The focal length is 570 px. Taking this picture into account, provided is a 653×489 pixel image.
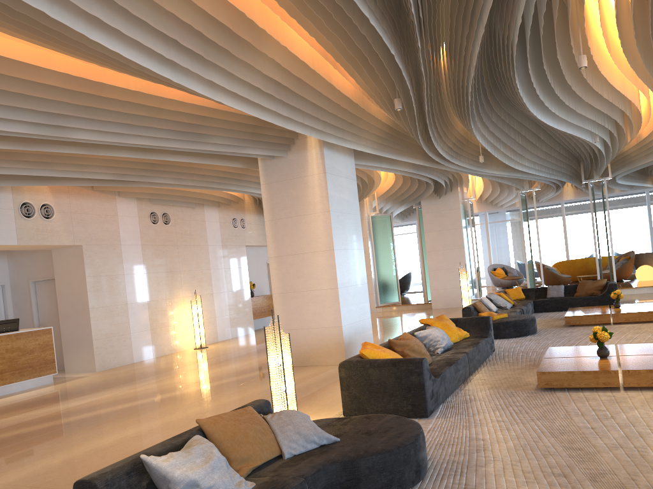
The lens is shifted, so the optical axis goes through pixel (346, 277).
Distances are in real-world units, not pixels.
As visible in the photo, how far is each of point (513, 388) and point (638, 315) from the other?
5201mm

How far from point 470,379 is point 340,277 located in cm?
305

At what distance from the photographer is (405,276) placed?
25346 millimetres

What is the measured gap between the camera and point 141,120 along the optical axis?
289 inches

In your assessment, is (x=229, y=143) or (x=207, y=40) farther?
(x=229, y=143)

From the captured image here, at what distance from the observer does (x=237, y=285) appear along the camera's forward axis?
53.0 feet

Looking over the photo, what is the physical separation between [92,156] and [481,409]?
23.7 ft

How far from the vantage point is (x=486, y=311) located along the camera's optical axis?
11.1 m

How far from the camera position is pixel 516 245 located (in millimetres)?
24600

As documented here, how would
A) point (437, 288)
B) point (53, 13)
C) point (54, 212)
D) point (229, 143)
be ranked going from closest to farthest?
point (53, 13) < point (229, 143) < point (54, 212) < point (437, 288)

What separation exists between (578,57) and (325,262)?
4.66 metres

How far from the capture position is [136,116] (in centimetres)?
730

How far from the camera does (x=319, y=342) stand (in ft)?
30.6

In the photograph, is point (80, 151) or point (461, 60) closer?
point (461, 60)

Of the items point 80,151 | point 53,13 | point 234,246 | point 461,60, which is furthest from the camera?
point 234,246

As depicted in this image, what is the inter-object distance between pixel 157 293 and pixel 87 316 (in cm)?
198

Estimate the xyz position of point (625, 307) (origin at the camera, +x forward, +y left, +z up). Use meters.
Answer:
(11.14, -5.51, -0.59)

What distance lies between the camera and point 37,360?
1033 centimetres

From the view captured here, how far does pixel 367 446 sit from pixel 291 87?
4651 millimetres

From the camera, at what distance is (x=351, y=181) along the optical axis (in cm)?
1001

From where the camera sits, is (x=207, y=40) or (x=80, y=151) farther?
(x=80, y=151)

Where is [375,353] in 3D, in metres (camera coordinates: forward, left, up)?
(5.89, -0.30, -0.80)

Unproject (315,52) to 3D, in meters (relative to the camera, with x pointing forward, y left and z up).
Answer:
(6.79, 0.37, 2.70)
